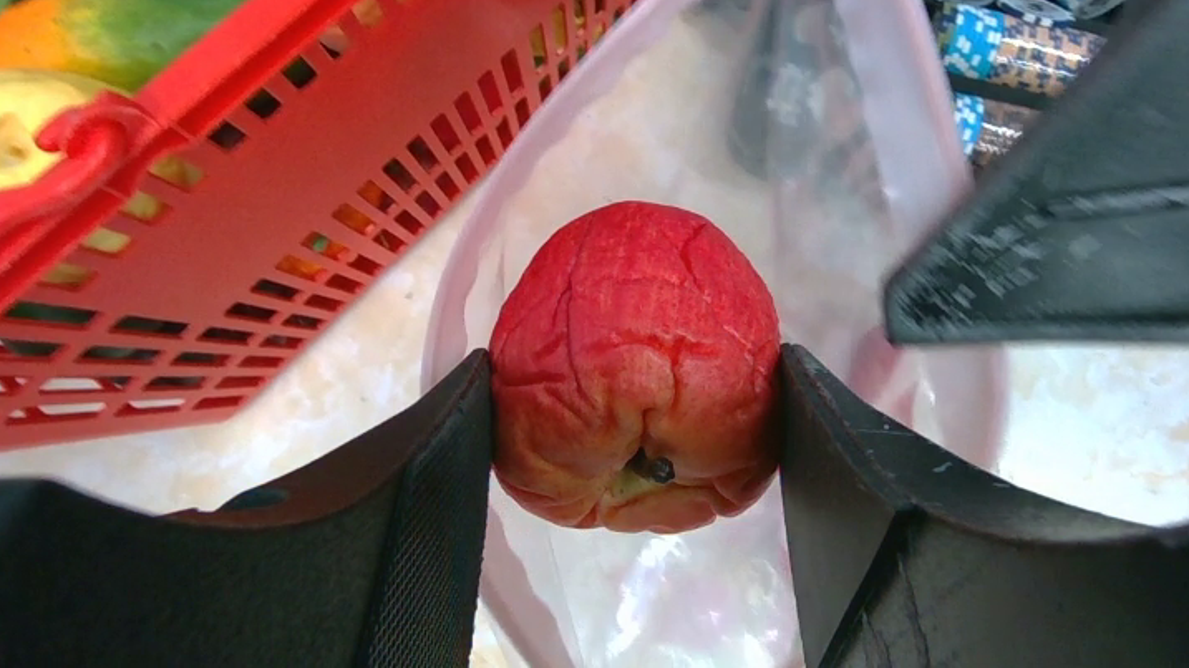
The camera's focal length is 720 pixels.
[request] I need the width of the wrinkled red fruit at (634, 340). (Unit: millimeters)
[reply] Something like 51 millimeters.
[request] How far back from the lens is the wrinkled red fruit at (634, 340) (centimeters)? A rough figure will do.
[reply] Close to 12 centimeters.
